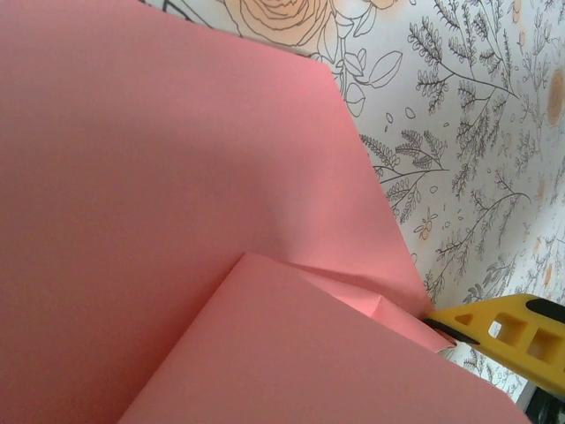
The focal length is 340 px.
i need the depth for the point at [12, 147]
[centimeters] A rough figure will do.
5cm or so.
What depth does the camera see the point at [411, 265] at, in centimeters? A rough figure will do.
Looks like 13cm.
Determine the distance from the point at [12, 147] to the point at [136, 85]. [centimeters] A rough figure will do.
About 2cm apart.
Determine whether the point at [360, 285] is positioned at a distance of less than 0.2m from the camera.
Yes.
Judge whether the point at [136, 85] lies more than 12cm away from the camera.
No.
